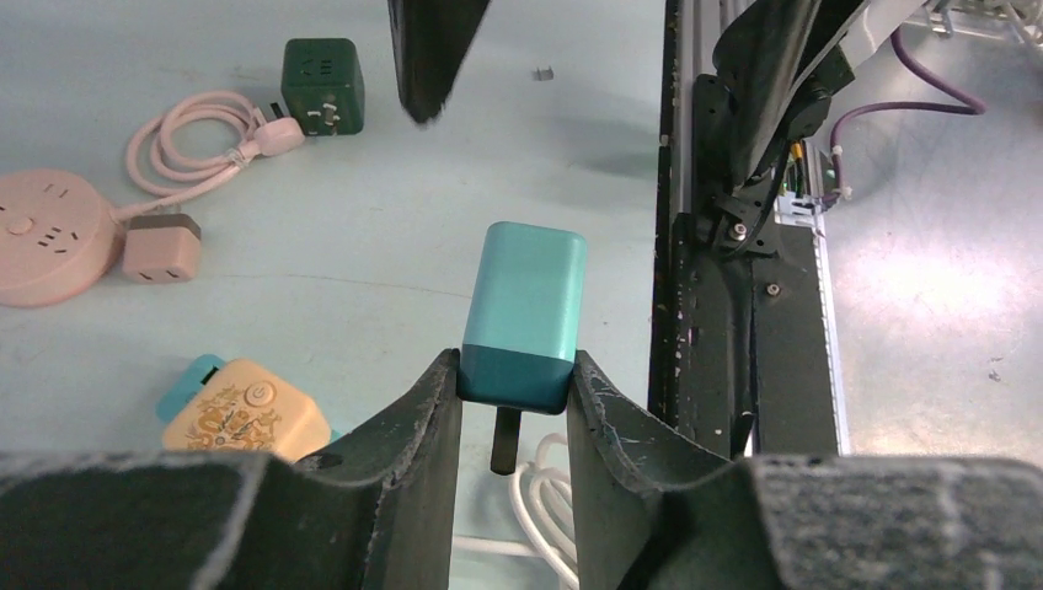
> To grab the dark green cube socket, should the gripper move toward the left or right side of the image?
left
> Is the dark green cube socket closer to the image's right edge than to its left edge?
no
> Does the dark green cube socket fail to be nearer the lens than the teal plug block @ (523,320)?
yes
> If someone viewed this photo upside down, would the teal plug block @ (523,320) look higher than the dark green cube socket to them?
yes
